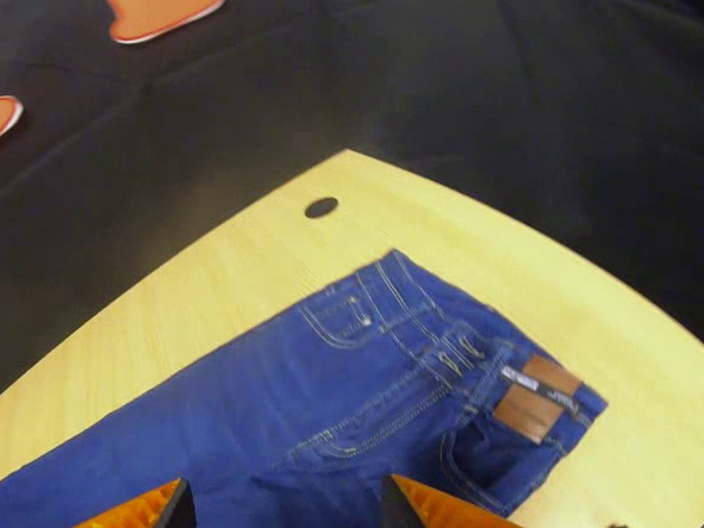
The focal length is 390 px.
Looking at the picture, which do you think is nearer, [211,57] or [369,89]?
[211,57]

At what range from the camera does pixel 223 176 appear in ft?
1.892

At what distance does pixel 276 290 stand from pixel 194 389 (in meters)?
0.177

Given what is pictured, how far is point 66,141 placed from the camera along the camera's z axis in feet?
1.292

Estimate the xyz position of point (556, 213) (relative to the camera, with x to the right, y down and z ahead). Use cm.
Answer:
(47.6, -14.7, 78.9)

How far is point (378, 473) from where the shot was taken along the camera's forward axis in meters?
0.245

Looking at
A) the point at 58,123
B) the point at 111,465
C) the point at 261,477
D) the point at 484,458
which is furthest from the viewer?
the point at 58,123

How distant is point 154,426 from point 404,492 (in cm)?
35.4

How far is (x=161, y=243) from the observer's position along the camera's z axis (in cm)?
58.4

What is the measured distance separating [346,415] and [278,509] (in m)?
0.106

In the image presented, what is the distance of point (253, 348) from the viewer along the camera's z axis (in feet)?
1.324

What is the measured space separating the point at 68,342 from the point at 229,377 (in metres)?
0.454

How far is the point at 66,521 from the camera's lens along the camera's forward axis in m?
0.256

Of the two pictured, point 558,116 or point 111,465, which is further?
point 558,116

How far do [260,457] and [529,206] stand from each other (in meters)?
0.772

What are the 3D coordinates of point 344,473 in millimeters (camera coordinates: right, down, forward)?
(1, 179, 251)

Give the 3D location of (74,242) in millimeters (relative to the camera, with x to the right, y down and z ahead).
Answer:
(-428, -57, 487)

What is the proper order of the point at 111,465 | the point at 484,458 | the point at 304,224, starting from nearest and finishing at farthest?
the point at 484,458 → the point at 111,465 → the point at 304,224

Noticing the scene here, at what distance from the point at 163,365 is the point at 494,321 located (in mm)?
402

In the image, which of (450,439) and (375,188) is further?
(375,188)

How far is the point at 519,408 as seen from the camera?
0.768 ft

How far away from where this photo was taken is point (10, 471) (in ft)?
1.141

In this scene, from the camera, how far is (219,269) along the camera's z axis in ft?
1.848
